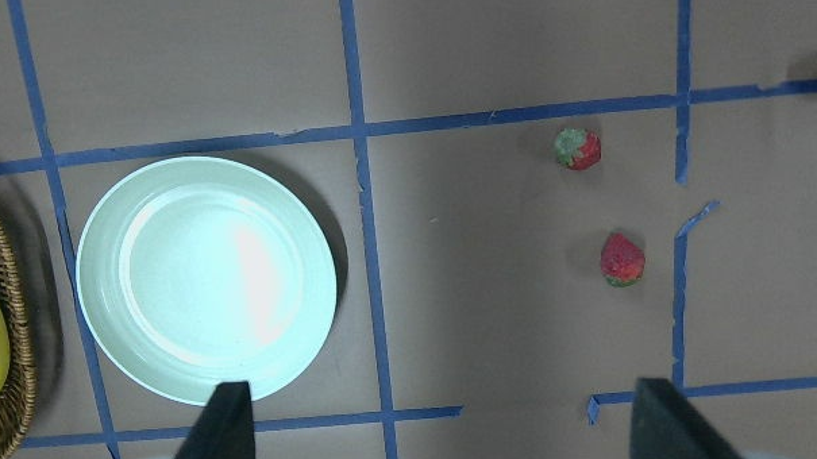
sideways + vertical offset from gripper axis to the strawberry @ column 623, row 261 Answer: 5.8 inches right and 1.4 inches down
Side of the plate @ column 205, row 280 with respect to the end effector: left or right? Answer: left
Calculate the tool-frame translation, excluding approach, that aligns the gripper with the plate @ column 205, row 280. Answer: 6.6 inches left and 2.3 inches down
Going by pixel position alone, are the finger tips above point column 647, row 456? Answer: yes
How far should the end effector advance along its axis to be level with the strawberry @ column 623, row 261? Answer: 12.1 inches
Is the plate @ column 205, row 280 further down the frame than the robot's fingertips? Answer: no
